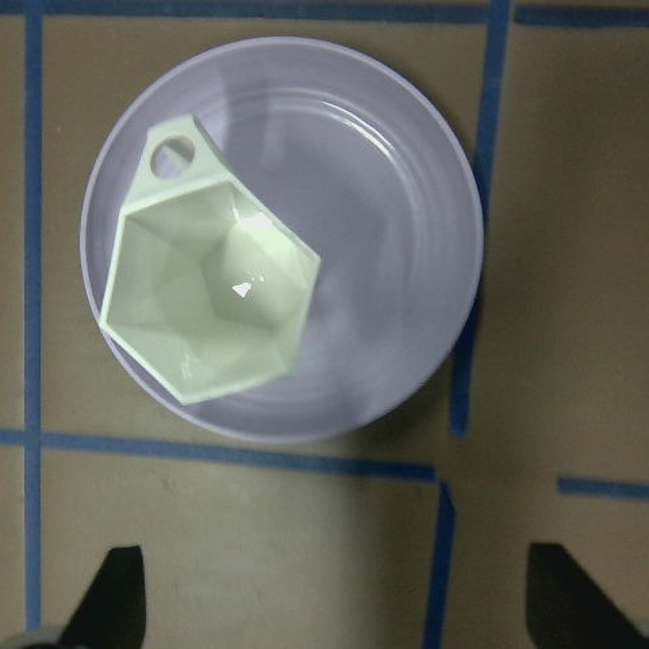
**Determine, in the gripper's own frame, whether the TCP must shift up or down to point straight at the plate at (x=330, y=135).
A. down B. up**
B

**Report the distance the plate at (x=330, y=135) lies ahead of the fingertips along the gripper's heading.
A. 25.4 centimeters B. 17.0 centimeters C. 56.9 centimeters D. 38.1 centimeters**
B

